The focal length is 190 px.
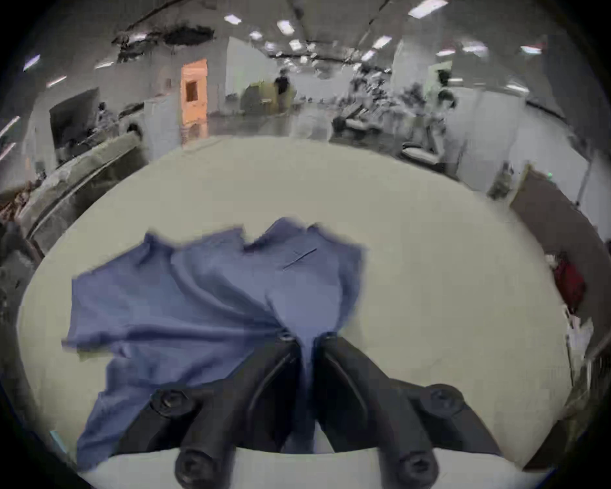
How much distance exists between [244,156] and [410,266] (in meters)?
0.57

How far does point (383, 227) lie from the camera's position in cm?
33.1

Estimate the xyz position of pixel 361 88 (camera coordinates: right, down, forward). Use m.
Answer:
(0.984, -2.741, 2.399)

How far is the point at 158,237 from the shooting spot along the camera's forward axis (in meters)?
0.25

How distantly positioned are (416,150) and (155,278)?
2697mm

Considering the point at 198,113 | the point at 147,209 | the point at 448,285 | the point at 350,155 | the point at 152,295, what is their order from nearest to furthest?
1. the point at 152,295
2. the point at 448,285
3. the point at 147,209
4. the point at 350,155
5. the point at 198,113

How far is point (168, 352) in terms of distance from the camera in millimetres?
110

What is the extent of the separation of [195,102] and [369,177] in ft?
24.55

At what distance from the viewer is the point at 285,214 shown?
0.33m

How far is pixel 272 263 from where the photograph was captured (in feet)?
0.58

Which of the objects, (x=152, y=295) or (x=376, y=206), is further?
(x=376, y=206)

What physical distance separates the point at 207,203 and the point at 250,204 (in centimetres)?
9.1

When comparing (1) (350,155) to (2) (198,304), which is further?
(1) (350,155)

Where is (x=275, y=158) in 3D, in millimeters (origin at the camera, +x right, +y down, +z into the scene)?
(-99, -279, 552)

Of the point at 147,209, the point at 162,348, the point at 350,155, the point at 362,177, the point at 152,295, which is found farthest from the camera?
the point at 350,155

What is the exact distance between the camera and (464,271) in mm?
268

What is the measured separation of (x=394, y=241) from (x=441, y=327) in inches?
6.54

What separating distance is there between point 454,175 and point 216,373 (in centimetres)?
381.5

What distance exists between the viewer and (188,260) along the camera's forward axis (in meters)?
0.17

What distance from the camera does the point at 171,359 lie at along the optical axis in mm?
106

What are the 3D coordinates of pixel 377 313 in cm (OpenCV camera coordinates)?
(8.6, 8.2, 20.2)

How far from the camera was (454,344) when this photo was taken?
0.548 feet

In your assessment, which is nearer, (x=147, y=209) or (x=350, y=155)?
(x=147, y=209)
